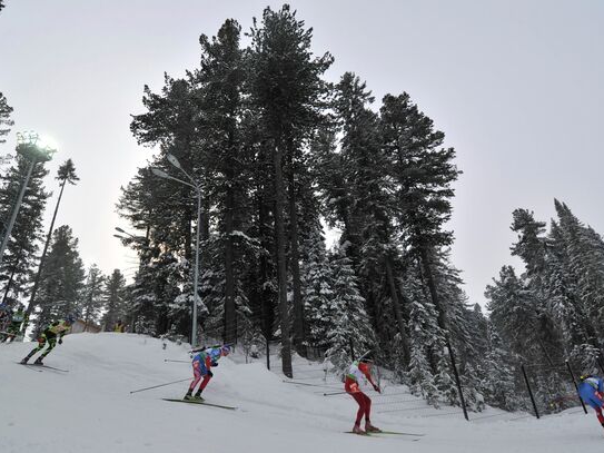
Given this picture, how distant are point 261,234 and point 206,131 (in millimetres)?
8156

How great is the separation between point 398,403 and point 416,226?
409 inches

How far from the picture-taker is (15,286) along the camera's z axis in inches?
1244

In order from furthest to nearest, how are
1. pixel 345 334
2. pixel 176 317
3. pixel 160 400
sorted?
pixel 176 317
pixel 345 334
pixel 160 400

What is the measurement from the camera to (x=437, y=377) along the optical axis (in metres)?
16.5

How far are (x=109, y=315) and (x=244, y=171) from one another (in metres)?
45.2

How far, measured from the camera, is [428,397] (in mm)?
14818

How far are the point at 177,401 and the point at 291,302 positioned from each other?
12.1 m

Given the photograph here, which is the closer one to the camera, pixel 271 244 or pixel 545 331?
pixel 271 244

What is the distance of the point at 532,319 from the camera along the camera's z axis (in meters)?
35.5

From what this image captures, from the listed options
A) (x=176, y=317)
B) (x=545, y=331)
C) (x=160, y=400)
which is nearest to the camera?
(x=160, y=400)

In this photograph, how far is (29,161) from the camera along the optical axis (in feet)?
101

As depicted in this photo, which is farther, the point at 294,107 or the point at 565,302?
the point at 565,302

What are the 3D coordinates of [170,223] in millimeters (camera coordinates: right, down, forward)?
(-9538, -250, 25044)

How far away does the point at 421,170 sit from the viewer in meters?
21.0

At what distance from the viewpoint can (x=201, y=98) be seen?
20111 mm

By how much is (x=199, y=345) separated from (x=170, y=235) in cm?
998

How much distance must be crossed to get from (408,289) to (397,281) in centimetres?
115

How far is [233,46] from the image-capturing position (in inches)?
834

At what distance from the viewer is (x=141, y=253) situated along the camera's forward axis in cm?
2847

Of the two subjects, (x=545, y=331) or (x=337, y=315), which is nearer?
(x=337, y=315)

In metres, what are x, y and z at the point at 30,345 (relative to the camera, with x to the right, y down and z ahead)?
(-11.37, 4.98, 14.44)

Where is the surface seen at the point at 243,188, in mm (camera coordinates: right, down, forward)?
(-3548, -2278, 20727)
